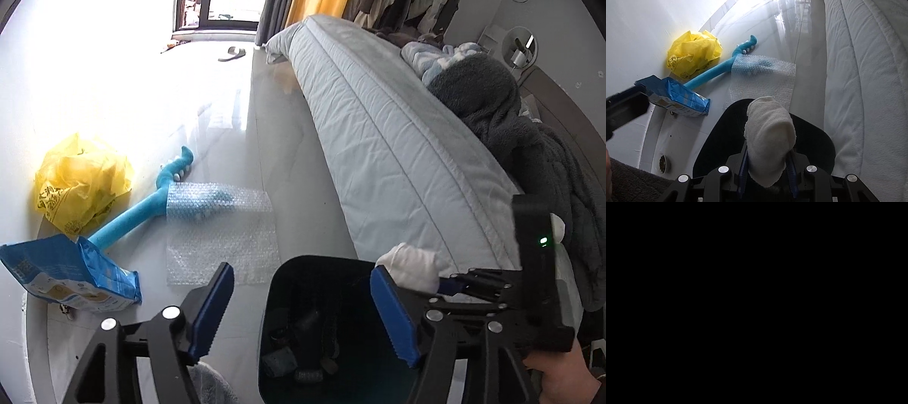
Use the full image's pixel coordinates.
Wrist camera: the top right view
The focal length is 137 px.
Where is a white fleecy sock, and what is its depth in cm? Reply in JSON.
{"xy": [769, 133], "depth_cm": 8.6}
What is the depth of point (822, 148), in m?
0.20
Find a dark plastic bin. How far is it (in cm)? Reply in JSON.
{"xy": [821, 142], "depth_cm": 20.1}
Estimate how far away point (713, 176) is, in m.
0.07
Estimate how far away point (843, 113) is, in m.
0.16
